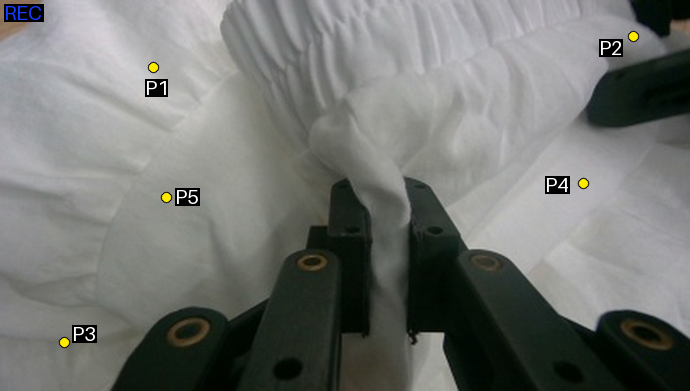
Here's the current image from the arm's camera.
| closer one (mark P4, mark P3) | mark P3 |
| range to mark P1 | 163 mm |
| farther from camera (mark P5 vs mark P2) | mark P2 |
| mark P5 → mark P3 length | 56 mm |
